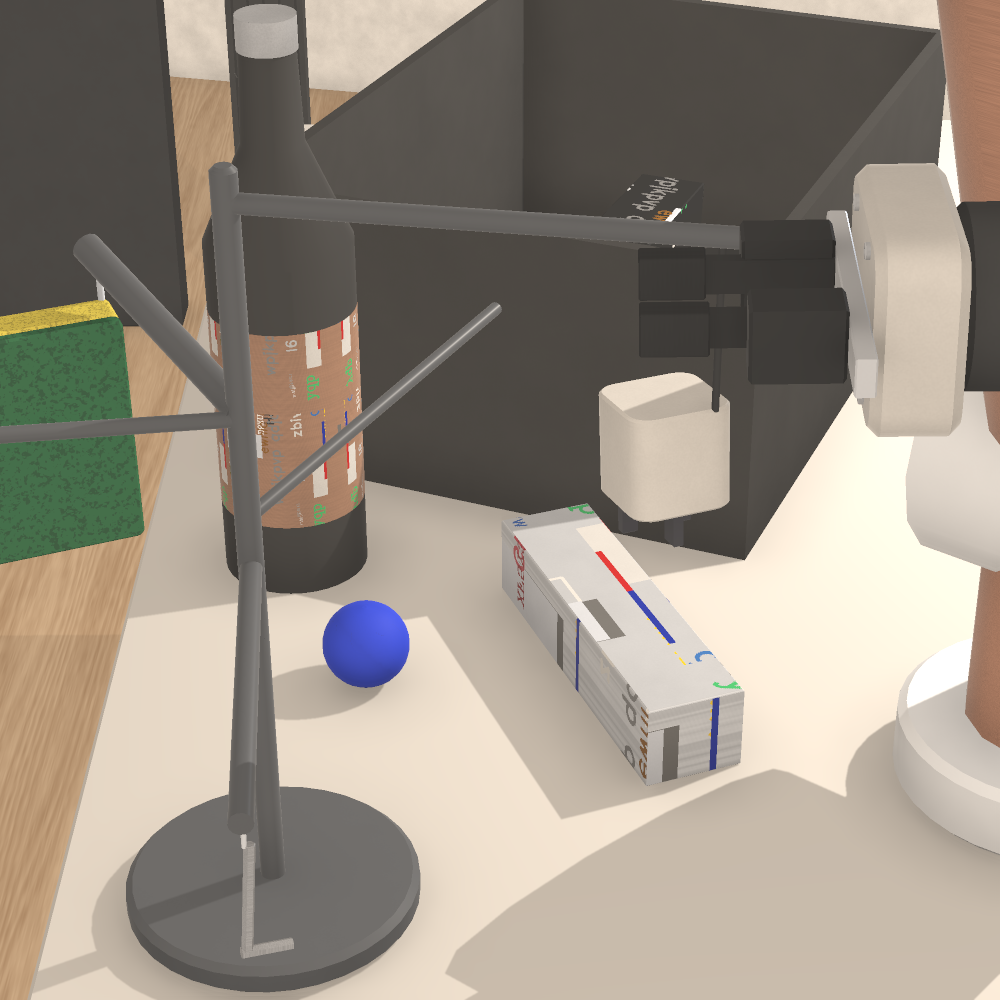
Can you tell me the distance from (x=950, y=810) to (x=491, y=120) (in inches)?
27.42

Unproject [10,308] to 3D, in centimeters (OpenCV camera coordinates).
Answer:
(-73.0, -28.6, 340.5)

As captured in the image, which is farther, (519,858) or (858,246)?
(519,858)

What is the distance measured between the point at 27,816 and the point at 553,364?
1.357 meters

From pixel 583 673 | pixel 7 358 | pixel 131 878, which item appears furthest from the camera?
pixel 583 673

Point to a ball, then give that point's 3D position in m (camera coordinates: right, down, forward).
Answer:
(365, 644), at (-0.065, 0.069, 1.097)

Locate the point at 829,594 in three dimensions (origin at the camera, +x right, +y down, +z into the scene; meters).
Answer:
(0.172, 0.049, 1.195)

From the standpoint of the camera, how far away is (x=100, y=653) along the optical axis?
2.664 metres

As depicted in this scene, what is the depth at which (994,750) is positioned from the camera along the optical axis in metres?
1.017

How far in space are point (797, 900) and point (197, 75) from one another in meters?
3.595

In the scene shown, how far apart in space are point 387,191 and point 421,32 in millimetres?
2876

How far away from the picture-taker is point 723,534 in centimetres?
122.3

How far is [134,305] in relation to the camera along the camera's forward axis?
0.895 m

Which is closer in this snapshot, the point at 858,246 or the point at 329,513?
the point at 858,246

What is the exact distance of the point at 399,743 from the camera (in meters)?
1.084

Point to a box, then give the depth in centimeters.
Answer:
(622, 645), 107.9 centimeters

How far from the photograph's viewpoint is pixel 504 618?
46.35 inches

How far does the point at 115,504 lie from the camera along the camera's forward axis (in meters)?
0.947

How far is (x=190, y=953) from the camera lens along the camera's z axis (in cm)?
93.5
